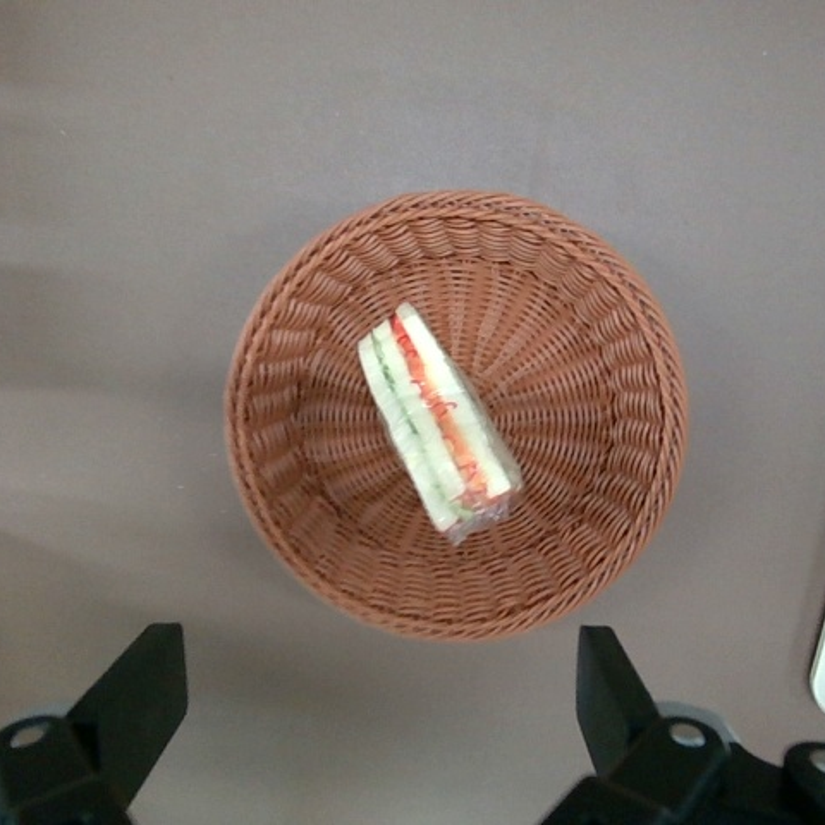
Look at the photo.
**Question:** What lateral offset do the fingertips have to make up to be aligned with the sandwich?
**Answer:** 13 mm right.

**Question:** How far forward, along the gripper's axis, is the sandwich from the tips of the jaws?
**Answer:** 221 mm.

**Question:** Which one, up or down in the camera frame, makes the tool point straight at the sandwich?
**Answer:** Up.

